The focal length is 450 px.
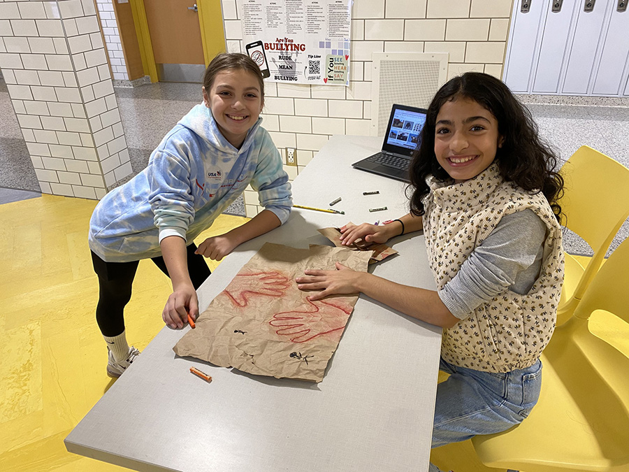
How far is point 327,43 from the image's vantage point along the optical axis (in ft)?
7.26

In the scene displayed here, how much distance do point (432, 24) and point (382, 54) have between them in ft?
0.85

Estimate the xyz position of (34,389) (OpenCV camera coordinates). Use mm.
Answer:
(-1094, 601, 1777)

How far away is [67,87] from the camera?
9.52 feet

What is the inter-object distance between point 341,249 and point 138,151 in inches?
130

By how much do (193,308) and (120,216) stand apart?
51cm

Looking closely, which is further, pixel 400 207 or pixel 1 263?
pixel 1 263

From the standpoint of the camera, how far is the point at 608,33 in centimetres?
478

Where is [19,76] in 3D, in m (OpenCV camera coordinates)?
(-1.95, -1.05, 3.00)

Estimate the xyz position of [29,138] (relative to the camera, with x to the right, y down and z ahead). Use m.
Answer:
(-2.00, -0.69, 3.19)

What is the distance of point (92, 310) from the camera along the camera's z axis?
2.18m

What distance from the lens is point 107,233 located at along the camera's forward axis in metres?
1.34

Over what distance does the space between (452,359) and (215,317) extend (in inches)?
22.1

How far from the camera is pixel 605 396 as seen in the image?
42.2 inches

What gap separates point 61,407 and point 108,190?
6.09 ft

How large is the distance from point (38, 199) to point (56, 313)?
59.1 inches

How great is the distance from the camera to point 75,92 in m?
2.90

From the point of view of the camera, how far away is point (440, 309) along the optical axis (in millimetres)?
938

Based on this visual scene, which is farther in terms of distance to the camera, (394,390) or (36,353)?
(36,353)

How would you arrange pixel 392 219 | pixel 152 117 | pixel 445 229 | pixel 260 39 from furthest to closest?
pixel 152 117 → pixel 260 39 → pixel 392 219 → pixel 445 229

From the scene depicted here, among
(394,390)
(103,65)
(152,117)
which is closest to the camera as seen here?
(394,390)

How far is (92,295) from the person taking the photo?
2281 millimetres

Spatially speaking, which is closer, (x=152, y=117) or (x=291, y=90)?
(x=291, y=90)
